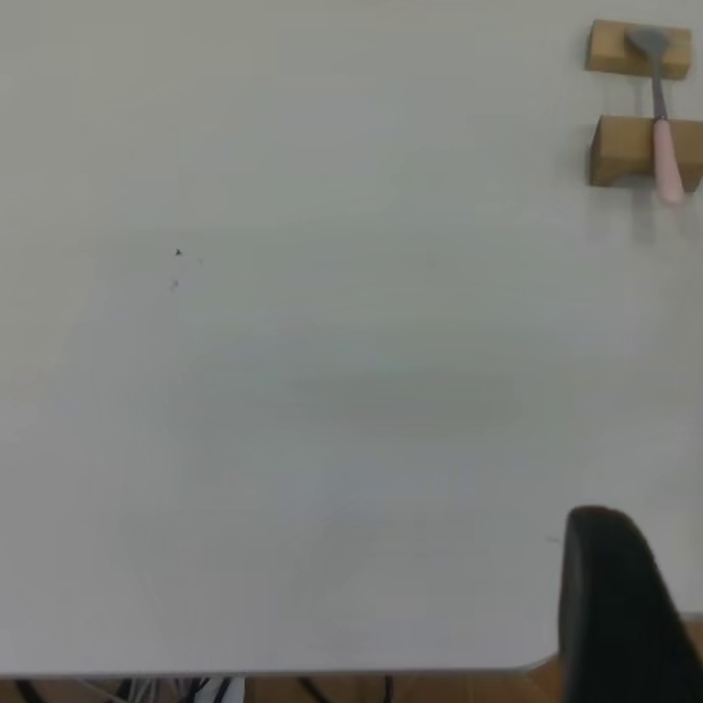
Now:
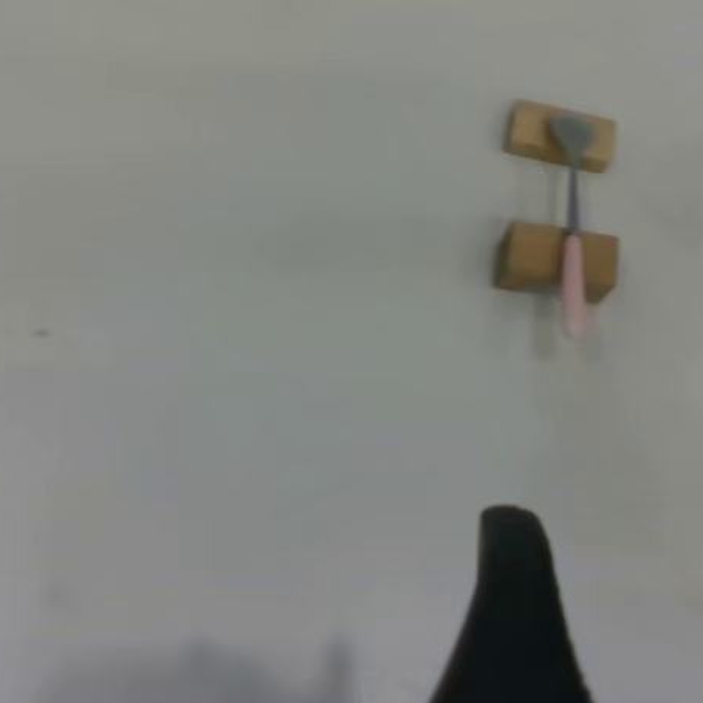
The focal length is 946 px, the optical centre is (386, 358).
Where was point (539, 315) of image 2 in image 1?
[637, 205]
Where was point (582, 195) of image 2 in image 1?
[667, 94]
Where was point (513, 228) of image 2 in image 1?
[601, 123]
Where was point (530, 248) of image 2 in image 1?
[620, 137]
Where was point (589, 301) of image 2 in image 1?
[684, 182]
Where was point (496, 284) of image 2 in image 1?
[590, 182]
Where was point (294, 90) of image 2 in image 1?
[385, 40]
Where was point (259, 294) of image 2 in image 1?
[368, 212]
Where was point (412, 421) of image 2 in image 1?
[522, 308]
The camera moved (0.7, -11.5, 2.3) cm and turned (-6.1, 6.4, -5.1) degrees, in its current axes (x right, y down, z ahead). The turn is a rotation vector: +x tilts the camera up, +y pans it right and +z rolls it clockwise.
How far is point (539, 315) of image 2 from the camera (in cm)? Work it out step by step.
In image 1: (637, 205)
Lens distortion: small
Corrected for the turn = (637, 205) rotated by (6.1, -6.4, 5.1) degrees = (548, 123)
Disparity in y = 123 - 315 = -192 px
Pixels from centre = 123 - 358 = -235 px
Depth = (focal length · move down - pixels from centre · move ahead) / disparity = (946 · (-11.5) - (-235) · 2.3) / (-192) = (-10879 - (-540.5)) / (-192) = -10338.5 / (-192) = 53.8 cm
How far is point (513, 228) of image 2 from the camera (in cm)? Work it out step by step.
In image 1: (601, 123)
Lens distortion: small
Corrected for the turn = (601, 123) rotated by (6.1, -6.4, 5.1) degrees = (522, 35)
Disparity in y = 35 - 228 = -193 px
Pixels from centre = 35 - 358 = -323 px
Depth = (focal length · move down - pixels from centre · move ahead) / disparity = (946 · (-11.5) - (-323) · 2.3) / (-193) = (-10879 - (-742.9)) / (-193) = -10136.1 / (-193) = 52.5 cm
